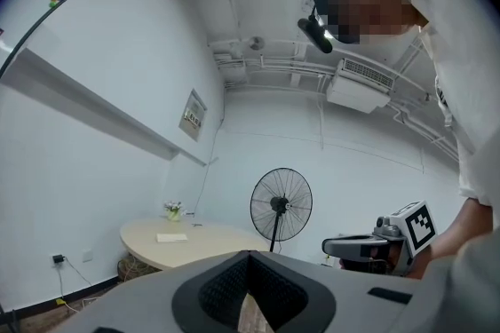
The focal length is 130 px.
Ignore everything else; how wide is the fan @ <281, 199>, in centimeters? 70.3cm
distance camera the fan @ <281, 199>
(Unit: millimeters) 1418mm
